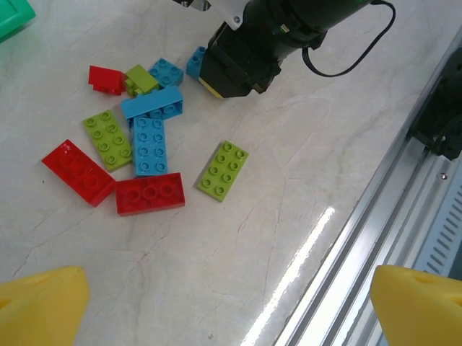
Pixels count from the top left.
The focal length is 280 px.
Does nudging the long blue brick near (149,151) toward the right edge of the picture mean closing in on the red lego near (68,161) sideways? No.
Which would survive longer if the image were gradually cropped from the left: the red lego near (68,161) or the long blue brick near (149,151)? The long blue brick.
